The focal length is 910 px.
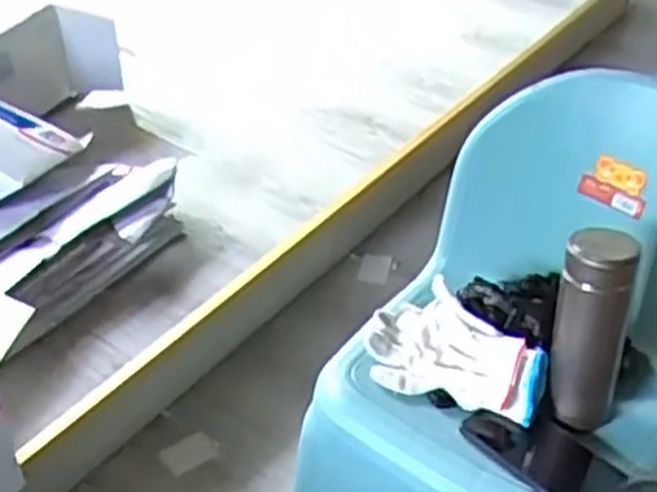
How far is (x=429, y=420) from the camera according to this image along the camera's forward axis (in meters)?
0.85

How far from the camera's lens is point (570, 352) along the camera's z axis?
2.760 ft

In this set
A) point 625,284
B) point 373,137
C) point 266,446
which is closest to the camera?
point 625,284

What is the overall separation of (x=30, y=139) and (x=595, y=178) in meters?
0.75

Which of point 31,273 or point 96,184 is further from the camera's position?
point 96,184

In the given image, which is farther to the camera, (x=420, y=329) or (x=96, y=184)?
(x=96, y=184)

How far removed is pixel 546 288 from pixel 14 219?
674 millimetres

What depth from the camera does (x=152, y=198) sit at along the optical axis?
120.8 centimetres

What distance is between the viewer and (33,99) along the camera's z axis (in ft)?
4.77

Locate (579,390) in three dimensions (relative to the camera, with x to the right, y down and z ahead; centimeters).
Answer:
(23.9, 13.8, 87.0)

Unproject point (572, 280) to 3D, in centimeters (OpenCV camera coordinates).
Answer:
(20.4, 2.9, 76.6)

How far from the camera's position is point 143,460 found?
1.12 meters

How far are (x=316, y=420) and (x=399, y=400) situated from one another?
8.3 cm

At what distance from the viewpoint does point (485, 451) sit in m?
0.82

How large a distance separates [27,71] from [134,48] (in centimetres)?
22.1

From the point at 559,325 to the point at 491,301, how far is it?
65 millimetres

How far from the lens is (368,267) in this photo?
4.526 feet

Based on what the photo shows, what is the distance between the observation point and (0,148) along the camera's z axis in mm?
1193

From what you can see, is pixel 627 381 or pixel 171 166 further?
pixel 171 166

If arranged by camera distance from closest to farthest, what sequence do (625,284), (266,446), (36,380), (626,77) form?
(625,284), (626,77), (36,380), (266,446)

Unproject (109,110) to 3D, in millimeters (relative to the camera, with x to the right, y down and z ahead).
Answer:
(-349, -215, 1440)

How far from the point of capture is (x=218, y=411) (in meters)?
1.18

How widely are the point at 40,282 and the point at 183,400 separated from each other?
0.24 metres
